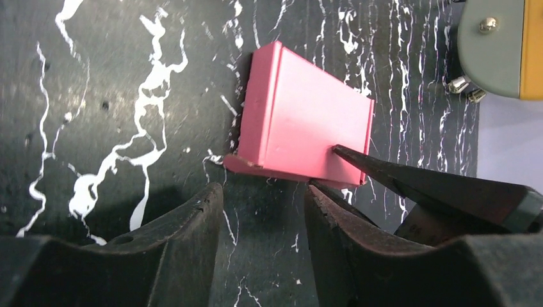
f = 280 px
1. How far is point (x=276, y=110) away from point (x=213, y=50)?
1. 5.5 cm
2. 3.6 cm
1. 5.5 cm
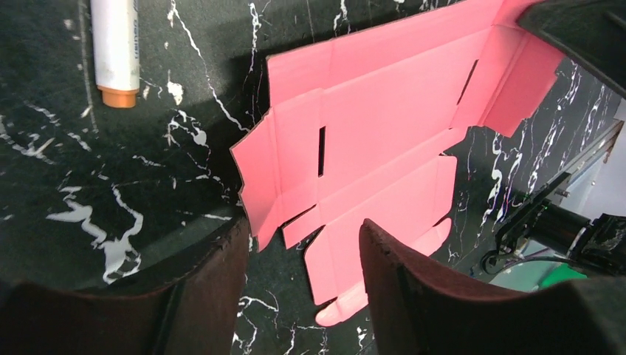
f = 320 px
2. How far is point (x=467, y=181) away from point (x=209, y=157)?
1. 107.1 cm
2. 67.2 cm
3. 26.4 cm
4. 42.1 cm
3. 26.4 cm
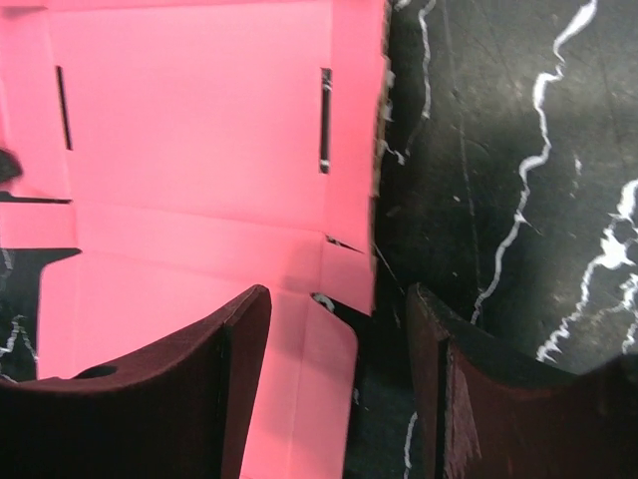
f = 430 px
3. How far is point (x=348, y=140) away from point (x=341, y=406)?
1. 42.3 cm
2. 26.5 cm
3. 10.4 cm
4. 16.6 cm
3. 10.4 cm
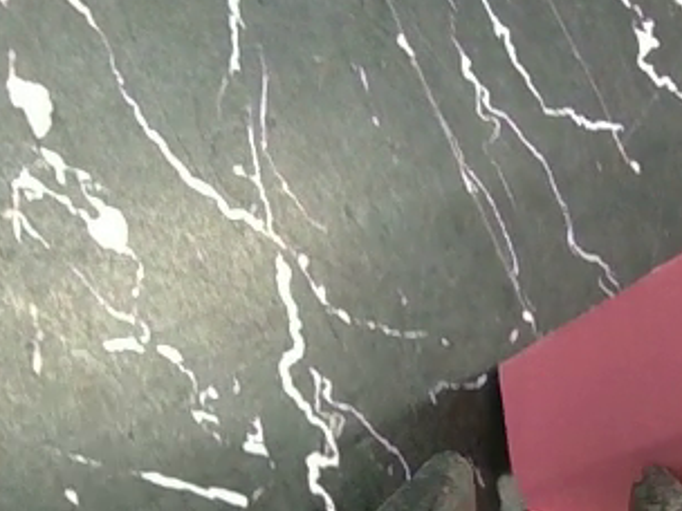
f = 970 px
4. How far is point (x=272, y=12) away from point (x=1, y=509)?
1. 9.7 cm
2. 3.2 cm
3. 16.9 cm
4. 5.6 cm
1. 9.7 cm
